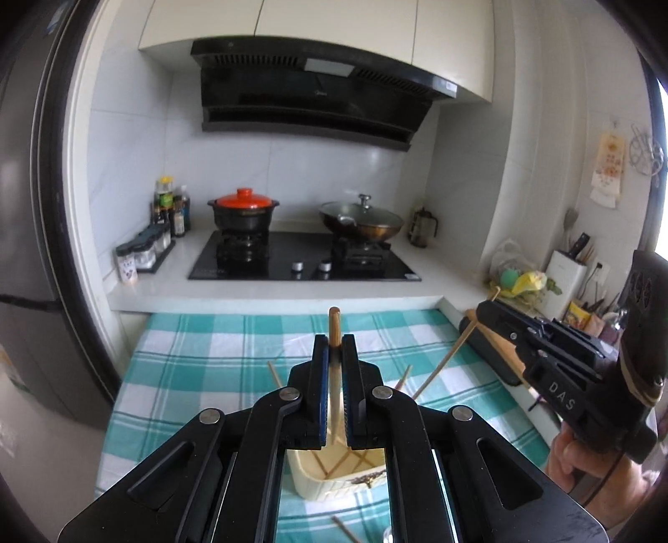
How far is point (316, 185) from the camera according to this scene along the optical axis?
1.116 meters

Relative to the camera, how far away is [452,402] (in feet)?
1.562

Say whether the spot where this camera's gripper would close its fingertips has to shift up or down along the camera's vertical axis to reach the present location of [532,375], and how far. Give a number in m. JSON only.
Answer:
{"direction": "down", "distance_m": 0.018}

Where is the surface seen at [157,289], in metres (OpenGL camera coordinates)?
(-0.489, -0.035, -0.603)

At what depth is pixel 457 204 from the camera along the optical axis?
3.299ft

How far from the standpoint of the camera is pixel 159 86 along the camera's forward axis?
0.616 m

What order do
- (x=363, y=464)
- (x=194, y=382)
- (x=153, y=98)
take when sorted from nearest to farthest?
1. (x=363, y=464)
2. (x=194, y=382)
3. (x=153, y=98)

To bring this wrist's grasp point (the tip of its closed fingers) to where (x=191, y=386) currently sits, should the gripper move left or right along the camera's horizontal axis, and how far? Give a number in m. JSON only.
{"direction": "left", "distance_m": 0.283}

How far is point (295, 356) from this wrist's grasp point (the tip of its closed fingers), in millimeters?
464

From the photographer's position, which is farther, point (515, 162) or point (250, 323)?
point (515, 162)

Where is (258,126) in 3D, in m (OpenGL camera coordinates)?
(-0.289, 0.588, -0.859)

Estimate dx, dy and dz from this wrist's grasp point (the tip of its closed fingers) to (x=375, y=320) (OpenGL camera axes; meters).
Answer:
(0.122, -0.089, -0.586)

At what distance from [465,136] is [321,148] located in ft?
2.119

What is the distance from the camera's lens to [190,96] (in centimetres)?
78.0

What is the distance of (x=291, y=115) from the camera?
2.811 ft

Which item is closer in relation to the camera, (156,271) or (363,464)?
(363,464)

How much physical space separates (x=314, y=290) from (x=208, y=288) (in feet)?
0.972

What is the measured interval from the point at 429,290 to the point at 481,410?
448mm

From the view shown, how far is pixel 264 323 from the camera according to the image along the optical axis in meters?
0.639

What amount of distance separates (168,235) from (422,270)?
0.975m

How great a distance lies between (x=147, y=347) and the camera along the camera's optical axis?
19.03 inches

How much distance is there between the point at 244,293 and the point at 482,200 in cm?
91.2

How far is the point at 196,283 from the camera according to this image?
2.174 feet

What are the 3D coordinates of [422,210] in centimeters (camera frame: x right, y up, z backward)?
(43.3, 31.6, -115.8)

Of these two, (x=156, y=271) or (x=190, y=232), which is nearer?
(x=156, y=271)

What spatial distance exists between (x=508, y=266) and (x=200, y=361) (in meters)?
1.022

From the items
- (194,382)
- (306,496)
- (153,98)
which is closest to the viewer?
(306,496)
